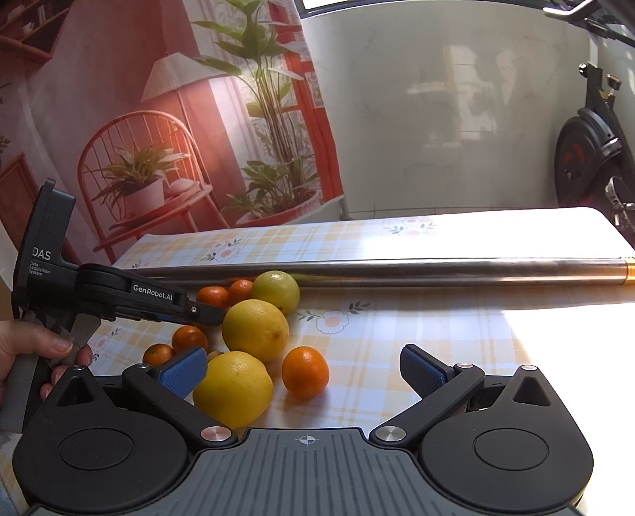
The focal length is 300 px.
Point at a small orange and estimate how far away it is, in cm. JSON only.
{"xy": [304, 371], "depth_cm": 20.3}
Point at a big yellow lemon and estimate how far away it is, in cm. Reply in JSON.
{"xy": [234, 387], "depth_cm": 18.5}
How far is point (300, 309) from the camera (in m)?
0.30
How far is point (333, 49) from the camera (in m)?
0.95
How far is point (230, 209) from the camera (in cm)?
100.5
